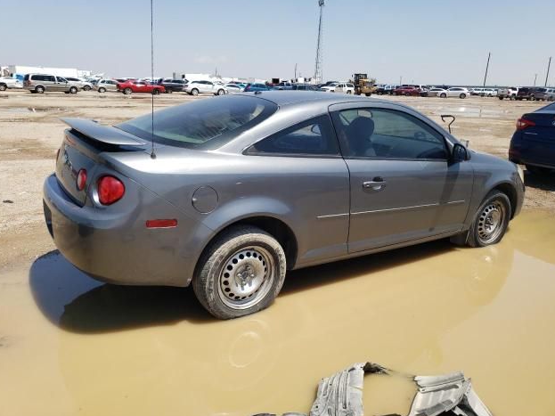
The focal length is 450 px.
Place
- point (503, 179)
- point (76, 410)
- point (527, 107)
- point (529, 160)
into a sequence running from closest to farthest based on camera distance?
point (76, 410)
point (503, 179)
point (529, 160)
point (527, 107)

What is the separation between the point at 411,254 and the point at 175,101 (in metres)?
26.6

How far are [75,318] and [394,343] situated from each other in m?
2.25

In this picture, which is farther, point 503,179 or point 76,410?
point 503,179

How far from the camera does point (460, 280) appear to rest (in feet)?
13.5

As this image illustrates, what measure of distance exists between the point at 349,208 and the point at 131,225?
167 cm

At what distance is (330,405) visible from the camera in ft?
7.63

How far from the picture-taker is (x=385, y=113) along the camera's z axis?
393cm

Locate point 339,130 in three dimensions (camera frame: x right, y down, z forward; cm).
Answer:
(50, -62, 356)

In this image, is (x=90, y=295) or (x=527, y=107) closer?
(x=90, y=295)

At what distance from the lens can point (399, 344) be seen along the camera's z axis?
3.05 m

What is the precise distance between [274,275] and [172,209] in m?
0.99

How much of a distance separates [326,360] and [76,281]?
220 centimetres

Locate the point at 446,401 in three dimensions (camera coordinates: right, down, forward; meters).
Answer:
(0.87, 0.99, 2.29)

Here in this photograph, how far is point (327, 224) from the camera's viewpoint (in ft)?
11.3

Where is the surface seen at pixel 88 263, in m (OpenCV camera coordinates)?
(-1.17, 0.34, 2.76)

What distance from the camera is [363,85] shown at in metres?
54.0

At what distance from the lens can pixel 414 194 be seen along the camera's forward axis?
3.90 meters

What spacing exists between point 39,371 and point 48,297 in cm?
95

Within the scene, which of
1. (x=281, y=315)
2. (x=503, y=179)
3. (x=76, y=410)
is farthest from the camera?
(x=503, y=179)

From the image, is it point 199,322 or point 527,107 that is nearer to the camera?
point 199,322

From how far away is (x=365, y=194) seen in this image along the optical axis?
11.8 ft

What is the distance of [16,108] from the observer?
67.6ft
